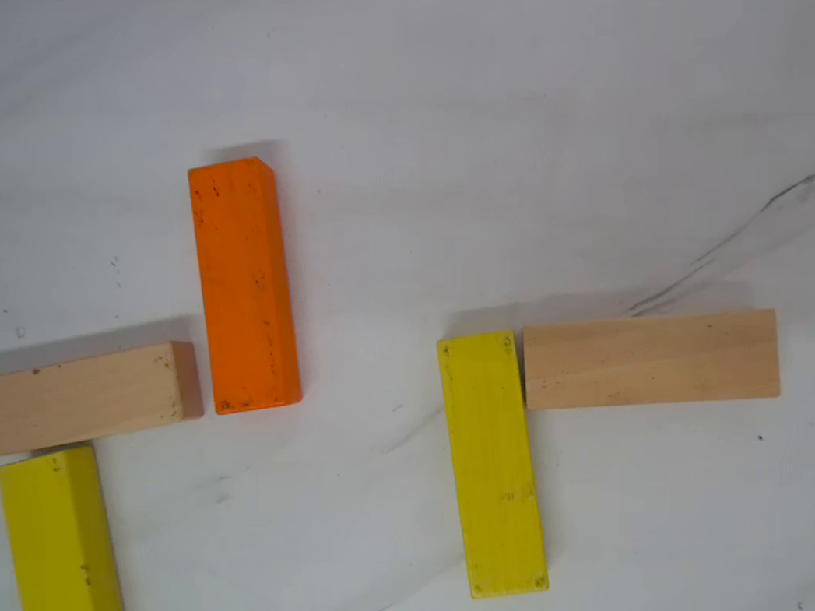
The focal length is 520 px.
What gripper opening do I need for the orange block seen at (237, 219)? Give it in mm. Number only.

31

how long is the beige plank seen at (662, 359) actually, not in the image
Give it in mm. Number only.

89

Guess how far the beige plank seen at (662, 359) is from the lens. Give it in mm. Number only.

186

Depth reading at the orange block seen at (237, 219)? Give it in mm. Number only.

197

